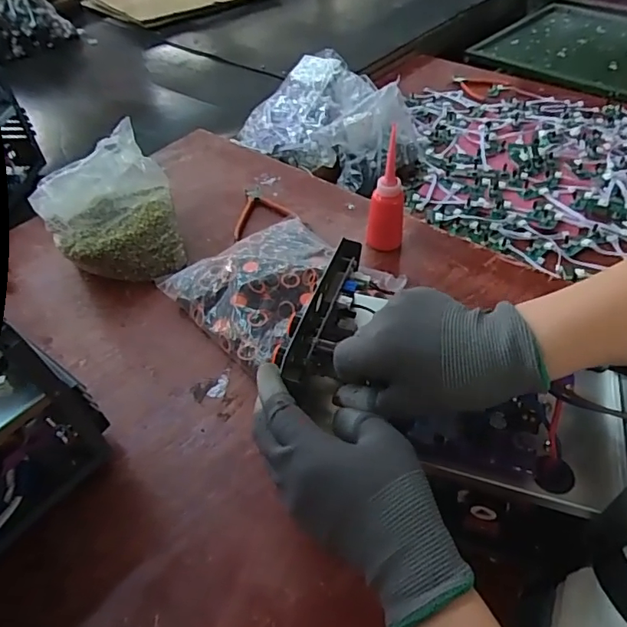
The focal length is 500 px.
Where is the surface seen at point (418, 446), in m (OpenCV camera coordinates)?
(0.071, 0.090, 0.340)

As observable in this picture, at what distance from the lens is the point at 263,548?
43.0 centimetres

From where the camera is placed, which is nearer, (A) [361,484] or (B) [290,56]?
(A) [361,484]

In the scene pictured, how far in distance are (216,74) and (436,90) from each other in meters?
0.535

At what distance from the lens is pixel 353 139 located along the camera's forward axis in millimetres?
906

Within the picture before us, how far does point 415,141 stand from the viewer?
101.4cm

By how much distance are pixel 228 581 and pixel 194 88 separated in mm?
1097

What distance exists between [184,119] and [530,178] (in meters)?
0.731

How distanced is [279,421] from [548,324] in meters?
0.169

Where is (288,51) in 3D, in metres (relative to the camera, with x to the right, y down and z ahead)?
(-0.064, -0.673, 1.295)

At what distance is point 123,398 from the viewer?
546mm

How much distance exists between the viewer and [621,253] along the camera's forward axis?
79.6 centimetres

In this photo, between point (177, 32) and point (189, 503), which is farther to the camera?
point (177, 32)

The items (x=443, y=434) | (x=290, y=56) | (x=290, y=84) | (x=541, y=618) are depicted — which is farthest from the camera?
(x=290, y=56)

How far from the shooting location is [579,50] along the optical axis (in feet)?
4.606

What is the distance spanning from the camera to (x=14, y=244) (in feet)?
2.402

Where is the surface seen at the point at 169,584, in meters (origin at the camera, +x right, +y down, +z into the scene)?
(-0.118, 0.222, 0.413)

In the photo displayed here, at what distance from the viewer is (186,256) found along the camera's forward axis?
0.699 metres

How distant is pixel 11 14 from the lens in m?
1.271

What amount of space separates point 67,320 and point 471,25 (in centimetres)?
141.6

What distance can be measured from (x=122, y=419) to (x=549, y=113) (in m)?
1.077

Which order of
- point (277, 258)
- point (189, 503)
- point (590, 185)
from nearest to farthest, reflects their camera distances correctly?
point (189, 503) < point (277, 258) < point (590, 185)

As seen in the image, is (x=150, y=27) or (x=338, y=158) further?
(x=150, y=27)
